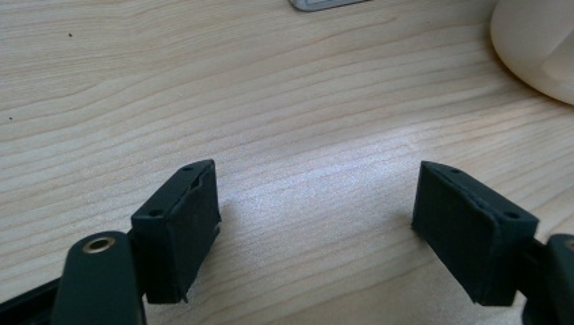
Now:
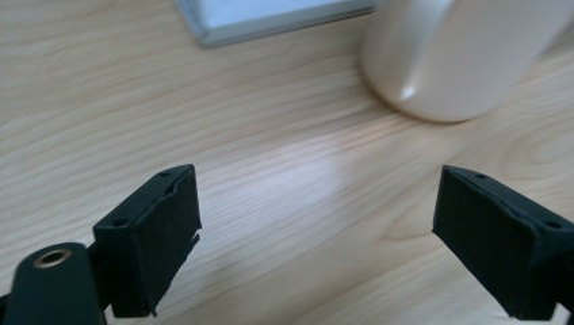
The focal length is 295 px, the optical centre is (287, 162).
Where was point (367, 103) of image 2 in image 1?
[499, 83]
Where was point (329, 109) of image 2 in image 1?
[450, 88]
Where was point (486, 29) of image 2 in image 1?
out of view
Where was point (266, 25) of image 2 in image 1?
out of view
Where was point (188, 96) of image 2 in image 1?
[284, 64]
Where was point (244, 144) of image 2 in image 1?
[350, 122]
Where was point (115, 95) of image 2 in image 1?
[206, 59]
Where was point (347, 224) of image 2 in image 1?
hidden
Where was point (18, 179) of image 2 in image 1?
[111, 142]
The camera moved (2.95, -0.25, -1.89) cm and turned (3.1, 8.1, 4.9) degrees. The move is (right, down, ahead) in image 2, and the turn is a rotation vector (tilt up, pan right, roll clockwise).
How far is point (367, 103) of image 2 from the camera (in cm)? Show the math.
Match in image 1: (499, 83)
Lens distortion: small
Without the rotation = (499, 83) rotated by (-3.1, -8.1, -4.9) degrees = (433, 91)
Disparity in x = 433 - 367 = 66 px
Pixels from centre = 433 - 287 = 146 px
Depth = (focal length * move right - pixels from centre * move ahead) / disparity = (295 * 2.95 - 146 * (-1.89)) / 66 = (870.25 - (-275.94)) / 66 = 1146.19 / 66 = 17.4 cm
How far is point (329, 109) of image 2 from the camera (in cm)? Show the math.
Match in image 1: (450, 88)
Lens distortion: small
Without the rotation = (450, 88) rotated by (-3.1, -8.1, -4.9) degrees = (392, 98)
Disparity in x = 392 - 329 = 63 px
Pixels from centre = 392 - 287 = 105 px
Depth = (focal length * move right - pixels from centre * move ahead) / disparity = (295 * 2.95 - 105 * (-1.89)) / 63 = (870.25 - (-198.45)) / 63 = 1068.7 / 63 = 17.0 cm
